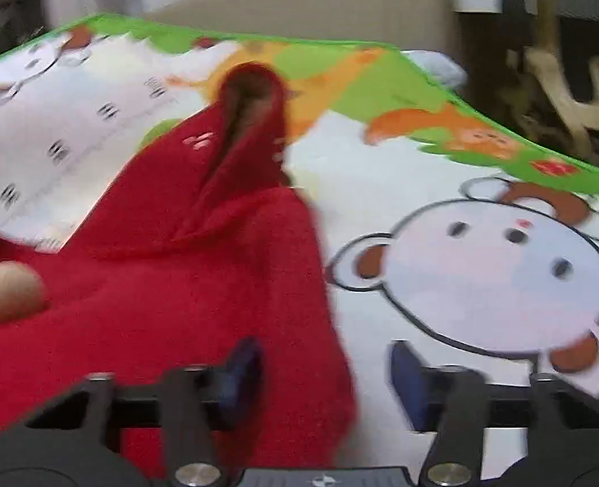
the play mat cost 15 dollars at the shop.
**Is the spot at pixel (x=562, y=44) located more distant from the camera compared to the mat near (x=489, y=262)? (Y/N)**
Y

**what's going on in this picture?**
a gripper is held over a bunched-up red cloth lying on a white play mat with cartoon animals and a green border.

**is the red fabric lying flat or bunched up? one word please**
bunched

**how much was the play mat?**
it cost 15 dollars.

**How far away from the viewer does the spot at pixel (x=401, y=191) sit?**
It's 38.8 centimeters away.

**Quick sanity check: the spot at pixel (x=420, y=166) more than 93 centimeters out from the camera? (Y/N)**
N

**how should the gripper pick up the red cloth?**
pinch a raised fold gently and lift slowly

